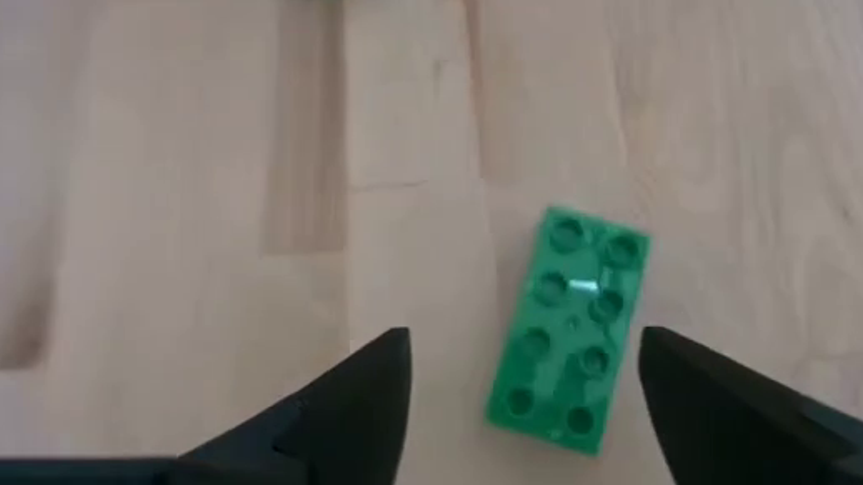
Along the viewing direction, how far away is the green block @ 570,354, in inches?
5.6in
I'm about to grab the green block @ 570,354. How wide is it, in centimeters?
3.1cm
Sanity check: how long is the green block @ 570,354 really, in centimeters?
6.1cm
